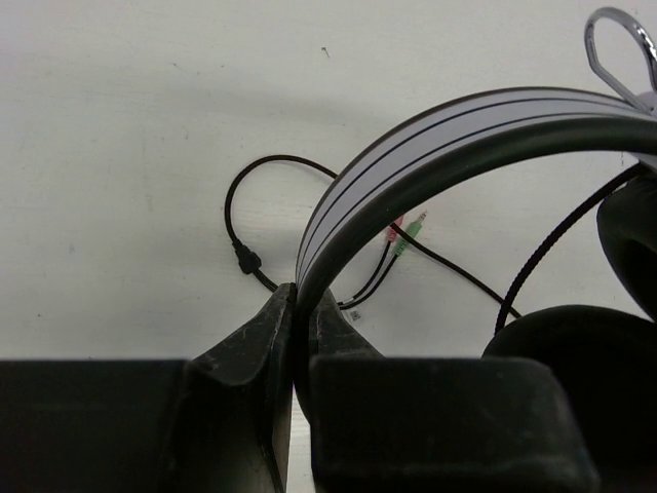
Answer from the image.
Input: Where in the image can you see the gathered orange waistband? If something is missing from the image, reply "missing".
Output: missing
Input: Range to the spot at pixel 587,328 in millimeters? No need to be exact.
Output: 184 millimeters
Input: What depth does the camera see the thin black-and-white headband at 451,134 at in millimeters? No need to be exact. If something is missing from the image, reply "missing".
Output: 103 millimeters
